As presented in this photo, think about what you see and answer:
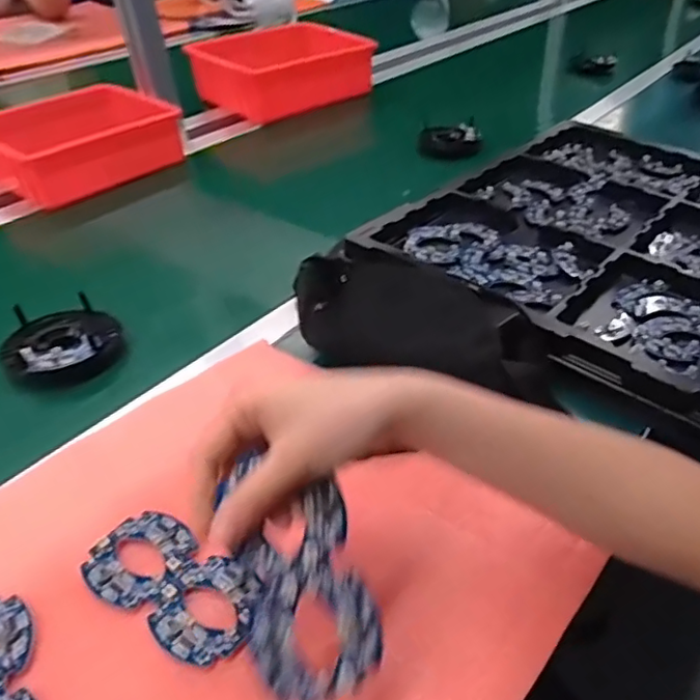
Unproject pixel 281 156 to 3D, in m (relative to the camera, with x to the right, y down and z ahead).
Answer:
(-0.116, -0.349, 1.180)

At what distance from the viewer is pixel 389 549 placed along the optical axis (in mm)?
418

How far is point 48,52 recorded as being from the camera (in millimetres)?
1530

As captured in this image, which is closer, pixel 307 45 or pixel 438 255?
pixel 438 255

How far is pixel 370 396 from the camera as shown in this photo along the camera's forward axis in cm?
31.7

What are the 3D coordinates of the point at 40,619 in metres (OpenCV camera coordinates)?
(-0.190, 0.169, 0.385)

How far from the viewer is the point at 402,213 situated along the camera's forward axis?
2.404 feet

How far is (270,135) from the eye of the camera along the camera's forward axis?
115.6 centimetres

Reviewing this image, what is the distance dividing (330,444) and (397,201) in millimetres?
620

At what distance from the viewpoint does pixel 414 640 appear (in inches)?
14.51

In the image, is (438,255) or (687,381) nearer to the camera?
(687,381)

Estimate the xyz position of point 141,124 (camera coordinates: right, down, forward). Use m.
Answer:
(-0.286, -0.311, 0.940)

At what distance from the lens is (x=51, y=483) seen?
1.588ft

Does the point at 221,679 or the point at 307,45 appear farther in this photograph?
the point at 307,45

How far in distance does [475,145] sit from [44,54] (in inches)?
41.25

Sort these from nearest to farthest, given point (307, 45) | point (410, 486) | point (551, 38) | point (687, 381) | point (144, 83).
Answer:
point (410, 486), point (687, 381), point (144, 83), point (307, 45), point (551, 38)

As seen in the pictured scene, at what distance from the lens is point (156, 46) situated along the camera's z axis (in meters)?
0.98

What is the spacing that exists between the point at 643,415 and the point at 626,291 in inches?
7.05

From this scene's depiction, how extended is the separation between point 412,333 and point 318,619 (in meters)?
0.29

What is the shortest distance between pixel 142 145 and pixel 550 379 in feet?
2.28

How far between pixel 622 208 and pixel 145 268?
2.097ft

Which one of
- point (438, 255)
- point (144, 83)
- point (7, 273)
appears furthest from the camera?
point (144, 83)

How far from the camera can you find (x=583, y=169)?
0.87m
